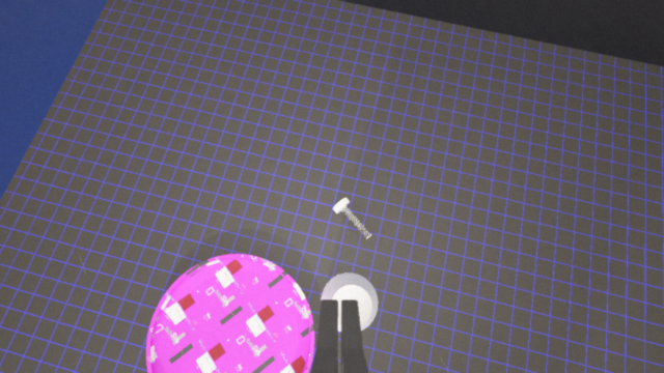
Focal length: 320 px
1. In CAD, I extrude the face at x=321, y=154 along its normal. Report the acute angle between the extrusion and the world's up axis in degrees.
0
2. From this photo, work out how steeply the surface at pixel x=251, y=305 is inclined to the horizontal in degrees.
0
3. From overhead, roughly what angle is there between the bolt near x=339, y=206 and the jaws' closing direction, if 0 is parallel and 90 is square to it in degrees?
49
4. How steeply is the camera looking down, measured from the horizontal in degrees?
75
